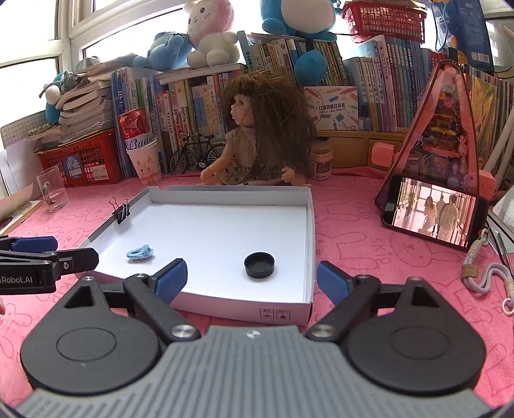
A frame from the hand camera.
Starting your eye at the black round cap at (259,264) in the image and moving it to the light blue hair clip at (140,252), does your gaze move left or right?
Left.
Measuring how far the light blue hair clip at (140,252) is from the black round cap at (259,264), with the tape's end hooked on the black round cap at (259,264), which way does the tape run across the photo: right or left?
Left.
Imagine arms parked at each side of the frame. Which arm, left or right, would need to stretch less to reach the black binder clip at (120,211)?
Left.
